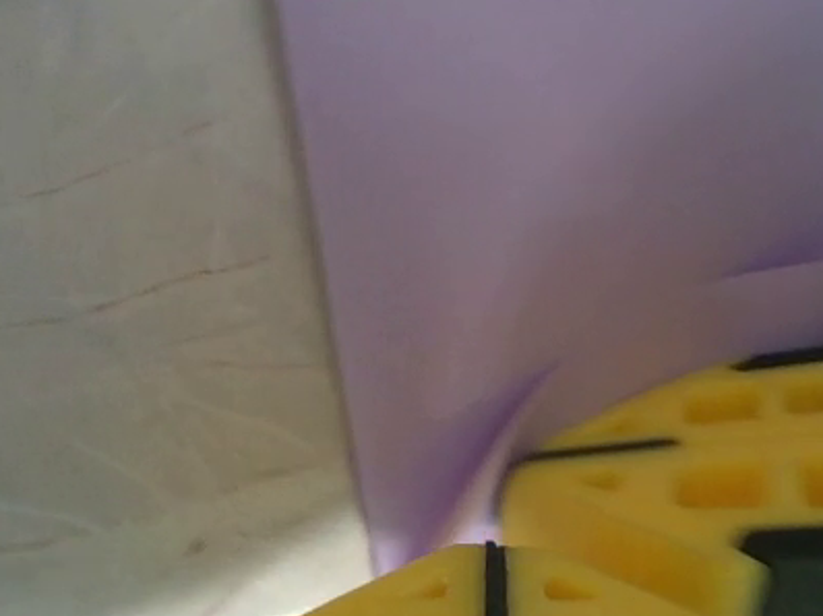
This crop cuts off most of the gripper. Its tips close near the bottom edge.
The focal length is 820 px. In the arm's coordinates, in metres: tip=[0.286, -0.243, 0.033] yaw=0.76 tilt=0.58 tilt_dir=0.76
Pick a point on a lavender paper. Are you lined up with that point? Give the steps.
Lavender paper: at (606, 98)
Where the gripper would land: (426, 510)
Gap right in the image ~ 0.025 m
Gap up in the image ~ 0.051 m
Image right, in the arm's axes = (cos(yaw), sin(yaw)) = (cos(0.76), sin(0.76)) = (0.725, 0.689)
Image up, in the arm's axes = (-sin(yaw), cos(yaw)) = (-0.689, 0.725)
Move = gap right * image right + gap up * image up = 0.025 * (0.725, 0.689) + 0.051 * (-0.689, 0.725) = (-0.017, 0.054) m
Target = tip + move = (0.286, -0.243) + (-0.017, 0.054) = (0.269, -0.189) m
Distance to move = sqrt((-0.017)**2 + 0.054**2) = 0.057 m
Lined up (within 0.02 m)? 0.057 >= 0.02, so no
